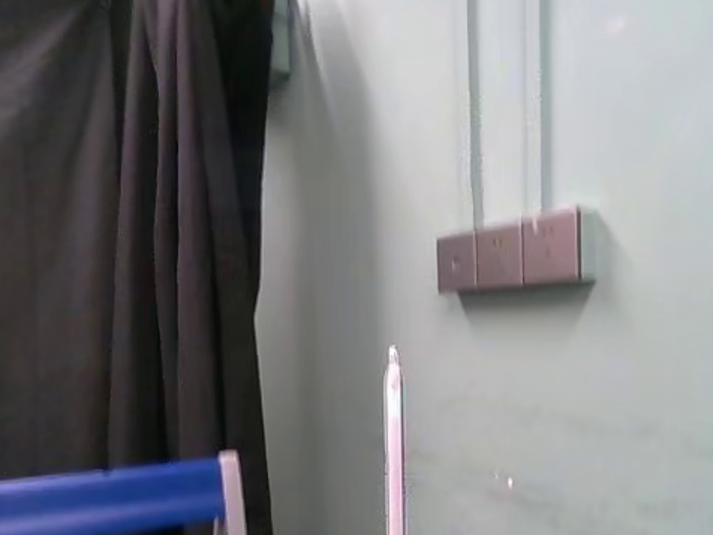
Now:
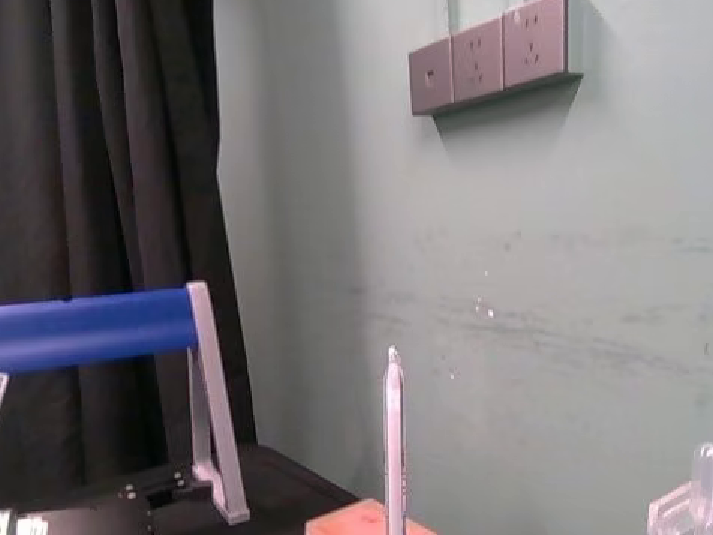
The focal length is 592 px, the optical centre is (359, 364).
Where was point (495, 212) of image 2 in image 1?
[514, 388]
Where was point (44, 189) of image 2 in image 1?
[94, 334]
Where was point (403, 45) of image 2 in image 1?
[432, 229]
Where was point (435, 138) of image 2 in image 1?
[459, 311]
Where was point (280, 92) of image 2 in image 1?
[318, 251]
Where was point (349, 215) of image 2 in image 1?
[376, 370]
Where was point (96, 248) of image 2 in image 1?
[136, 391]
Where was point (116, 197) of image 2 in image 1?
[159, 344]
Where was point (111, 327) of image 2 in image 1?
[146, 499]
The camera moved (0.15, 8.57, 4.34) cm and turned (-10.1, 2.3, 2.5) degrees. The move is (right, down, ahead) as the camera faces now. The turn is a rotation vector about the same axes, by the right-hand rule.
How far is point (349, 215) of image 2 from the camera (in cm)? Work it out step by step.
In image 1: (376, 370)
Lens distortion: small
Without the rotation = (376, 370) rotated by (10.1, -2.3, -2.5) degrees = (350, 265)
Parallax in y = 265 - 215 = 50 px
Pixels from centre = 265 - 364 = -99 px
Depth = (focal length × move down - pixels from centre × move ahead) / parallax = (592 × 8.57 - (-99) × 4.34) / 50 = (5073.44 - (-429.66)) / 50 = 5503.1 / 50 = 110.1 cm
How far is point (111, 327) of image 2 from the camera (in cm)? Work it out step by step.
In image 1: (146, 499)
Lens distortion: small
Without the rotation = (146, 499) rotated by (10.1, -2.3, -2.5) degrees = (128, 403)
Parallax in y = 403 - 327 = 76 px
Pixels from centre = 403 - 364 = 39 px
Depth = (focal length × move down - pixels from centre × move ahead) / parallax = (592 × 8.57 - 39 × 4.34) / 76 = (5073.44 - 169.26) / 76 = 4904.18 / 76 = 64.5 cm
